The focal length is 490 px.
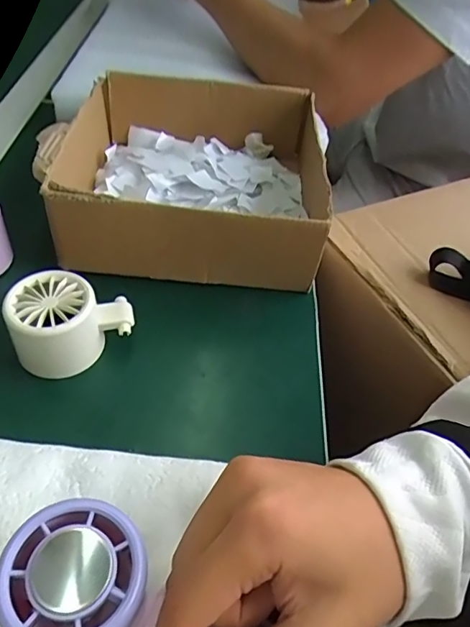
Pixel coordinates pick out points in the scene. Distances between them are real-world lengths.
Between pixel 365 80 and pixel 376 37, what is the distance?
4.05 inches

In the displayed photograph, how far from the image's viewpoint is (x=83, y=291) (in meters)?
0.313

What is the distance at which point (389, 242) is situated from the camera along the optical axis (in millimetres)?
452

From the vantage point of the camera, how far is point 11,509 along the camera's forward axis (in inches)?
10.08

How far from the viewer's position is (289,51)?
534 millimetres

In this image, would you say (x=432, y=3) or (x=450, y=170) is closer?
(x=432, y=3)

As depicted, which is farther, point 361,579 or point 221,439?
point 221,439

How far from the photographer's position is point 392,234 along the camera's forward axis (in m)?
0.458

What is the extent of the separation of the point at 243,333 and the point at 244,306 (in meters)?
0.022

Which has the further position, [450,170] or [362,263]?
[450,170]

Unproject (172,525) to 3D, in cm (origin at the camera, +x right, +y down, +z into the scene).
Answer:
(-3.3, 11.0, 25.6)

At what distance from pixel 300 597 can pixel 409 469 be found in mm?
77

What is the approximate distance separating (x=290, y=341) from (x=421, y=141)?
1.521ft

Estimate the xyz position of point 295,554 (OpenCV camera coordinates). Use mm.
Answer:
(22, 87, 180)

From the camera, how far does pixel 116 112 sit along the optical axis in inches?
18.63

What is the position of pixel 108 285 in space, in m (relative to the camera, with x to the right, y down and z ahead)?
(-0.096, -0.021, 0.375)

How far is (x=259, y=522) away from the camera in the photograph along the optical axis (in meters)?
0.182

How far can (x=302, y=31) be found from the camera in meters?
0.510

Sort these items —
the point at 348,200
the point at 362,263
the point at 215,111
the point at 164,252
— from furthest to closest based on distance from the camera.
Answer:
the point at 348,200, the point at 215,111, the point at 362,263, the point at 164,252

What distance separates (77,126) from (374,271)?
272 millimetres

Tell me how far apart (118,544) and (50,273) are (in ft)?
0.609

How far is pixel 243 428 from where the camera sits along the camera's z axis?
391mm

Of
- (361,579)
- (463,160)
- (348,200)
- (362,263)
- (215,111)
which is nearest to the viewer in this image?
(361,579)
